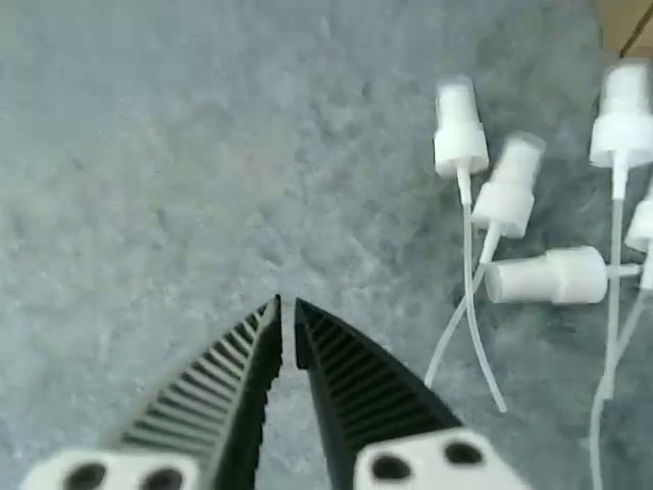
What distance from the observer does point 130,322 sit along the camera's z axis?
0.820 ft

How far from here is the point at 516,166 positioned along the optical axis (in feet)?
0.631

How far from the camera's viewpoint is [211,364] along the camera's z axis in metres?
0.101

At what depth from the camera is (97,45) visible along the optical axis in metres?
0.290

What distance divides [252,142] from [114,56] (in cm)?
11.6

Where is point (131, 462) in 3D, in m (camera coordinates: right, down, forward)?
(-0.030, 0.033, 0.071)

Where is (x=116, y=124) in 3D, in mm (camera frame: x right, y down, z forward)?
(-123, -73, 272)

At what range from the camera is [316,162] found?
0.755 ft

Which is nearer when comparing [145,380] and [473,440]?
[473,440]

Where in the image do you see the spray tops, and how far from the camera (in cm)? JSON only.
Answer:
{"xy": [510, 188], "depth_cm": 19.0}

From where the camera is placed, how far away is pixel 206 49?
0.861 ft

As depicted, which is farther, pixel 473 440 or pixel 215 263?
pixel 215 263

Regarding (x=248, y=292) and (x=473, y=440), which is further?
(x=248, y=292)

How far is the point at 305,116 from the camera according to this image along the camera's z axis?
237 millimetres

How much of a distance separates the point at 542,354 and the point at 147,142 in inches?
9.02

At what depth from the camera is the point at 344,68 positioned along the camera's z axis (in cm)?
23.7

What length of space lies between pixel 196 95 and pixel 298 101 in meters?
0.062

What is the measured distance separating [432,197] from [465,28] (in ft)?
0.282
